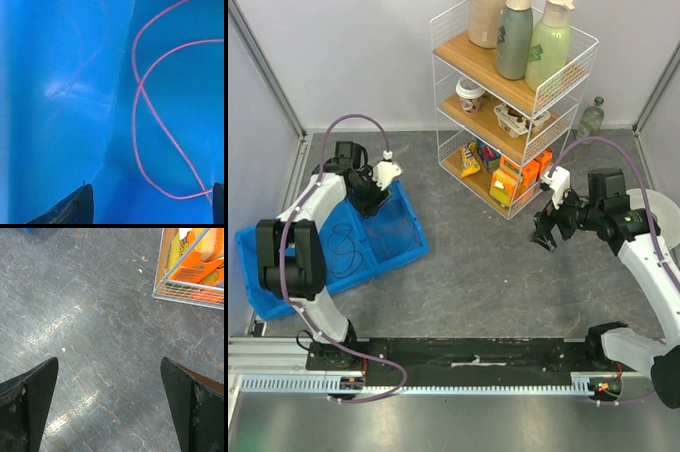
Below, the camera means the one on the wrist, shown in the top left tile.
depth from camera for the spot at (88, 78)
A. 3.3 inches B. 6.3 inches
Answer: B
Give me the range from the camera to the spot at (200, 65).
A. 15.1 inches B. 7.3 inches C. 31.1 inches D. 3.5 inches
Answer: B
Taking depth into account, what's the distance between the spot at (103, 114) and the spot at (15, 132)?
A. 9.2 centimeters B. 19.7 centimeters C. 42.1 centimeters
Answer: A
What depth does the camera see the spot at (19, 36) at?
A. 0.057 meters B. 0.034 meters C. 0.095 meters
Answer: C
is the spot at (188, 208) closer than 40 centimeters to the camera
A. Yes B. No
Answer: A
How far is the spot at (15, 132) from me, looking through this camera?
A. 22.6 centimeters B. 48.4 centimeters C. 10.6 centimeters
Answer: C
